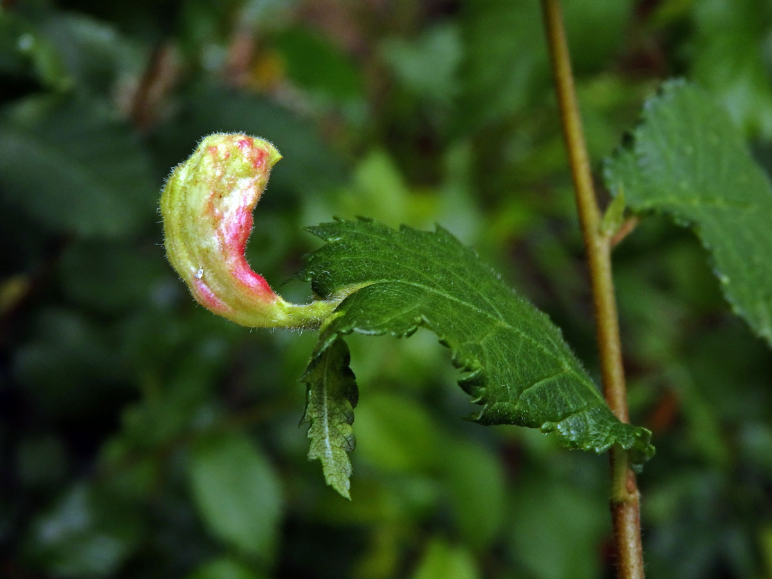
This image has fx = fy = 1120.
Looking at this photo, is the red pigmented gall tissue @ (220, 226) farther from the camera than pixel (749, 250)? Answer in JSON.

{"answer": false}

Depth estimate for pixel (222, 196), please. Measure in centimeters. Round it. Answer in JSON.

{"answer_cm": 8}

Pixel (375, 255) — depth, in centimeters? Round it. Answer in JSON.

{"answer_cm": 9}

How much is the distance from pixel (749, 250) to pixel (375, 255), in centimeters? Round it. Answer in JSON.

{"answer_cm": 5}

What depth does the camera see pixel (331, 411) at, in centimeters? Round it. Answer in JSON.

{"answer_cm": 8}

